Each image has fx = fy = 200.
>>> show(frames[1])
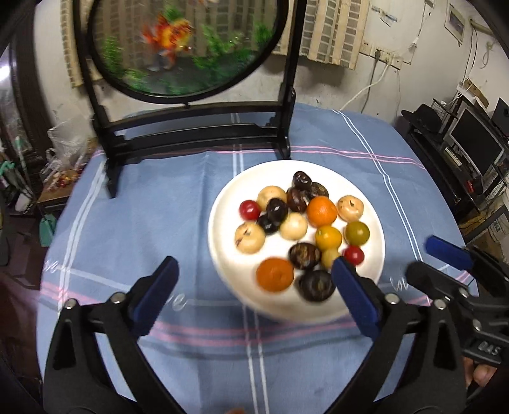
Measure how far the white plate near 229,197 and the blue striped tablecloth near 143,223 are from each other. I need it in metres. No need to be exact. 0.14 metres
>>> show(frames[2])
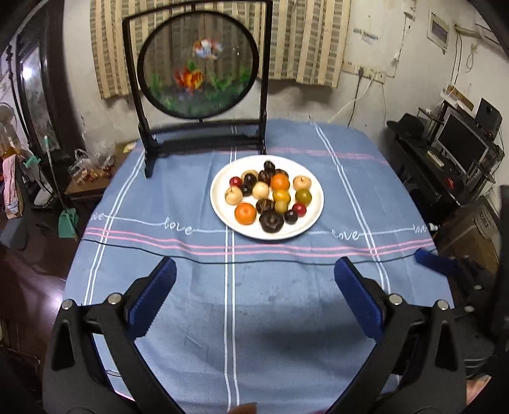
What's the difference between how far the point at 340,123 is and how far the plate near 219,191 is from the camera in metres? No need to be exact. 0.70 metres
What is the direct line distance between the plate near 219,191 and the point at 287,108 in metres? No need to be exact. 0.92 metres
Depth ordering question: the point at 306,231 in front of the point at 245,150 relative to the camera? Yep
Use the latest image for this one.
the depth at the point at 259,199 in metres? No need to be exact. 0.44 metres
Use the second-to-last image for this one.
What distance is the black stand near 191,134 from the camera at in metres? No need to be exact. 0.33 metres
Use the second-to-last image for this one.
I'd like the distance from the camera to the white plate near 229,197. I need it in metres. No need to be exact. 0.28 metres
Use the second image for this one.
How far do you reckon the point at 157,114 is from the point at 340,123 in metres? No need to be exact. 1.22 metres
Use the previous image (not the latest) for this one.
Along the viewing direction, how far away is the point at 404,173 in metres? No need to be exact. 0.37 metres
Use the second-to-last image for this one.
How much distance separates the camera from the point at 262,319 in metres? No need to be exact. 0.21 metres
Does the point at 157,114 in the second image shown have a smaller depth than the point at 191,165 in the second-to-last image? Nope
